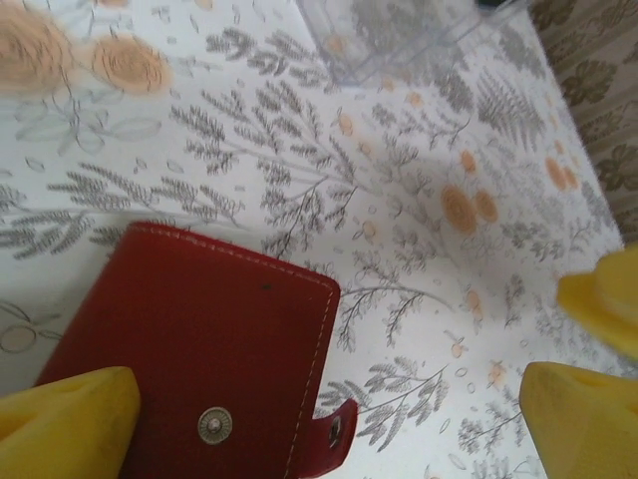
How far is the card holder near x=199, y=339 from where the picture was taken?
Roughly 0.112 meters
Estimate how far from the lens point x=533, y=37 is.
Roughly 0.546 meters
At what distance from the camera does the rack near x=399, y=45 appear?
Roughly 0.308 meters
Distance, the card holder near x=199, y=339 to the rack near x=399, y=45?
Roughly 0.286 meters
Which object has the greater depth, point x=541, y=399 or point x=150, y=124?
Point x=150, y=124
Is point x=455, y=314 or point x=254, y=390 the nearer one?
Point x=254, y=390
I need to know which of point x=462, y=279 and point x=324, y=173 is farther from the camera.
Point x=462, y=279
